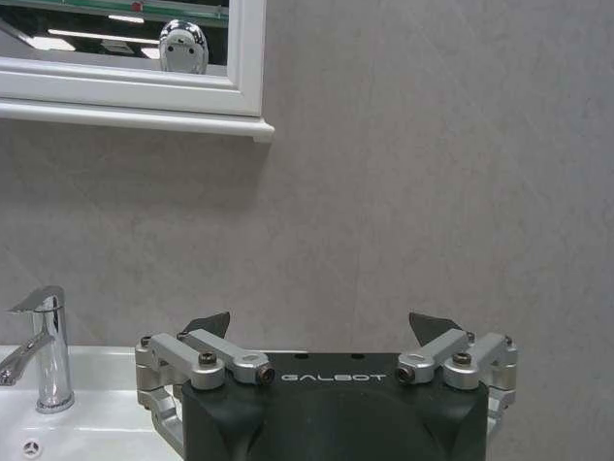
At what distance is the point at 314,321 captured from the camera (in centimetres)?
67.8

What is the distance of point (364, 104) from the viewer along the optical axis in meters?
0.633

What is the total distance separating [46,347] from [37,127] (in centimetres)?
34.0

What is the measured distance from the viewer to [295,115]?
2.043 feet

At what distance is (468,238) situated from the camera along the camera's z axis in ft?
2.254

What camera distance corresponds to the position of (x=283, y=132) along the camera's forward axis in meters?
0.624

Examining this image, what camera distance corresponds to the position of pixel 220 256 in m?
0.641

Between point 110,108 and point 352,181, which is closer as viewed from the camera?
point 110,108

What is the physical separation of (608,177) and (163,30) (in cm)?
80.2

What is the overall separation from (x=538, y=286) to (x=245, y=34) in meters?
0.675

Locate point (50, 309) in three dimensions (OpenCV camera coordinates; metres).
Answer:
(-0.372, 0.114, 0.535)

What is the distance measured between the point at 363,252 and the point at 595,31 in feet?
1.827

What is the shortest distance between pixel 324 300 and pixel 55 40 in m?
0.564

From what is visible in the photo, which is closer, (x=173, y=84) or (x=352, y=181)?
(x=173, y=84)

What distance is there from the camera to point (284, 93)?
0.616m

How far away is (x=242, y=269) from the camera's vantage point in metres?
0.648

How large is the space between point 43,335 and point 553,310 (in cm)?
88.1

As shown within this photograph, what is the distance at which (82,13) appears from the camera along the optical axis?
50.6cm

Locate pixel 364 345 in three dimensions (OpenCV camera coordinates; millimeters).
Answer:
(106, 214, 697)

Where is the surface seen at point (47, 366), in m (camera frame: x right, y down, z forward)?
(-0.390, 0.204, 0.552)

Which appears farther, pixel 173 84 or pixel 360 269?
pixel 360 269
